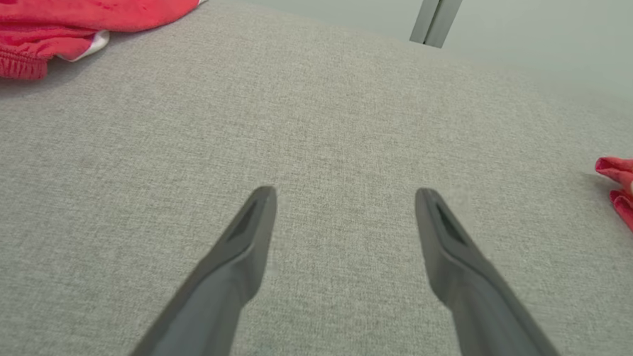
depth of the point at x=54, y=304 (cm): 14.8
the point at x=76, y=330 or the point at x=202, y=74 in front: point at x=76, y=330
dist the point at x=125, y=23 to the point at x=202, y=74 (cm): 8.6
